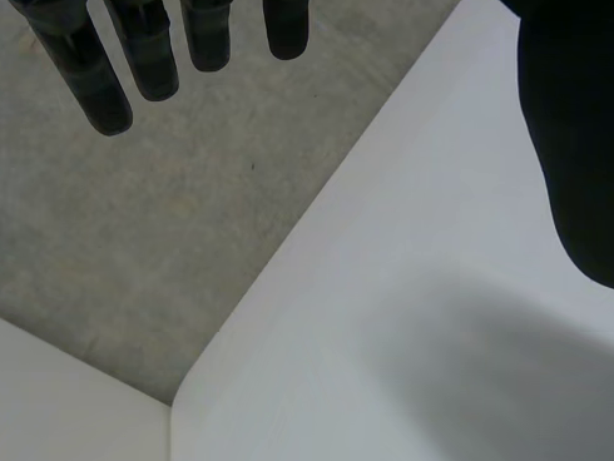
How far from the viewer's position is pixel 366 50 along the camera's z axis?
0.697 metres

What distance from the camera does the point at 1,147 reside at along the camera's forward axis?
0.603 metres

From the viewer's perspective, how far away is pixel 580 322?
245 millimetres

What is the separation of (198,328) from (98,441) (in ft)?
0.702

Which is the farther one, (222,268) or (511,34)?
(222,268)

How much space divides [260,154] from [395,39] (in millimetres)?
255

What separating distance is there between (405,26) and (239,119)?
272 millimetres

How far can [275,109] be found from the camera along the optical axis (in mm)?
681

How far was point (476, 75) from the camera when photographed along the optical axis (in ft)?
1.661

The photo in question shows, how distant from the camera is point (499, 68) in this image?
1.560 ft

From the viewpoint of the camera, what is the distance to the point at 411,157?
0.521 m

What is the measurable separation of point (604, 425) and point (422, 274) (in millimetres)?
181

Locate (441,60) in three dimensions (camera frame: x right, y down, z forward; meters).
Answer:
(0.170, -0.215, 0.624)

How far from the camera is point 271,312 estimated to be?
0.590 meters

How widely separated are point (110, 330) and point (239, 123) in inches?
13.39

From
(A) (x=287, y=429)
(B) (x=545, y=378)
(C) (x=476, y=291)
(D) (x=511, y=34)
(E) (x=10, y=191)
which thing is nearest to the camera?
(B) (x=545, y=378)

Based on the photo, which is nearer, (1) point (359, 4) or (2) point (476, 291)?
(2) point (476, 291)

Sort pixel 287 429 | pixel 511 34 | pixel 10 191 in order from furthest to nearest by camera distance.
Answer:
1. pixel 10 191
2. pixel 511 34
3. pixel 287 429

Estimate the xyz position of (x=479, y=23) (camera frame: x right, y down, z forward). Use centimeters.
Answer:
(20.7, -24.9, 59.2)

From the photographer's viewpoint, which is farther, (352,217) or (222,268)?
(222,268)

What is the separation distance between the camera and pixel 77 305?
2.178 feet

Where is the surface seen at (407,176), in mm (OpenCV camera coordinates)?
(102, -55, 502)

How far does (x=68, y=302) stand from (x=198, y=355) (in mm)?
195
